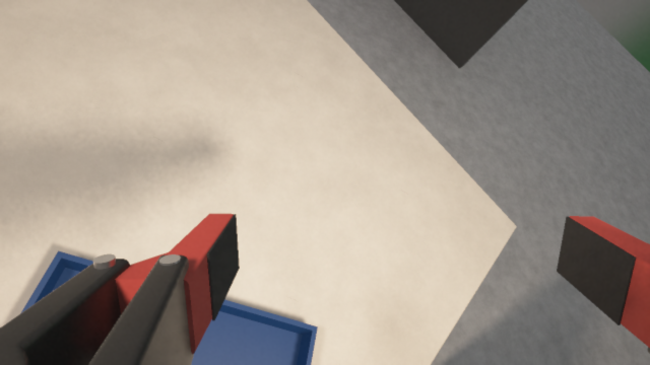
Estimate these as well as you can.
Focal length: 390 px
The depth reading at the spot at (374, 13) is 2.15 meters.
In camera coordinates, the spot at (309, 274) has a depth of 0.46 meters.
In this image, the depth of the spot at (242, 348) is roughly 0.39 meters.
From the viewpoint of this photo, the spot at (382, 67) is 1.95 meters away.
